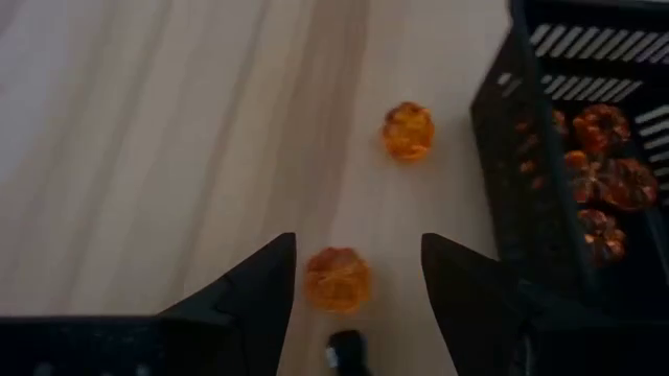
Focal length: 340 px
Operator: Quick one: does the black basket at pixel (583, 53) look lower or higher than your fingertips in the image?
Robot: Higher
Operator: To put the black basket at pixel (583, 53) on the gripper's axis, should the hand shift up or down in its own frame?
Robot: Up
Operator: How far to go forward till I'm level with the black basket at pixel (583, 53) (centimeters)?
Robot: About 5.5 cm
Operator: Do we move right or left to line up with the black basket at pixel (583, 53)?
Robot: Right
